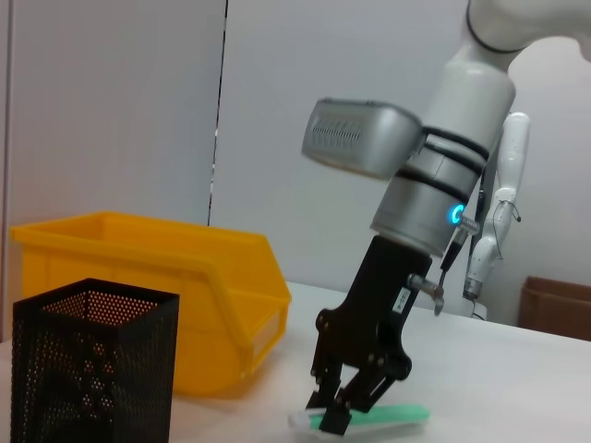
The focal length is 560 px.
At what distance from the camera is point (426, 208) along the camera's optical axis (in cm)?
37.3

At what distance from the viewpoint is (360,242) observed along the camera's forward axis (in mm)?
833

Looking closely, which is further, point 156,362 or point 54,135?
point 54,135

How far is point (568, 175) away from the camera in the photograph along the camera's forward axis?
8.559ft

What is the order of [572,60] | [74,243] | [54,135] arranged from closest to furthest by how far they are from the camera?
[74,243] < [54,135] < [572,60]

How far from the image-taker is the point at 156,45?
696mm

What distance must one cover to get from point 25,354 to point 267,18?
0.641 metres

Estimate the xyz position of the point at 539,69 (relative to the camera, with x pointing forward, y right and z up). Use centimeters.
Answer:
(256.5, 113.0, 70.0)

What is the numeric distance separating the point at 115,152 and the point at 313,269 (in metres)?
0.350

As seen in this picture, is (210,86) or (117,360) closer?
(117,360)

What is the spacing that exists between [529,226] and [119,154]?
2.427 metres

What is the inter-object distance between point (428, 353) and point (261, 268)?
0.215 metres

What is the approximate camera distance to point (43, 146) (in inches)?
21.49

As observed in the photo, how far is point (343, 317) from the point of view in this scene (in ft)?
1.307

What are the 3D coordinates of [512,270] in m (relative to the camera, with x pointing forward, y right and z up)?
(2.731, 1.077, -0.225)

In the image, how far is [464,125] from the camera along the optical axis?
37.4 cm

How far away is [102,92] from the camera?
61.4 cm

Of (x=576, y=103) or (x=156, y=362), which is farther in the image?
(x=576, y=103)

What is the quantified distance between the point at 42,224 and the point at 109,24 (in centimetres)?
24.2

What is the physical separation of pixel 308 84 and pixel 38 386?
1.992 ft

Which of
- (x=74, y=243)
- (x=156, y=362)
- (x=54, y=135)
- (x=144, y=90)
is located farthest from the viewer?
(x=144, y=90)

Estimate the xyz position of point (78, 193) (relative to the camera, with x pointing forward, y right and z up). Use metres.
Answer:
(0.602, -0.224, 0.033)

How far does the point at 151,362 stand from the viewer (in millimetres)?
345
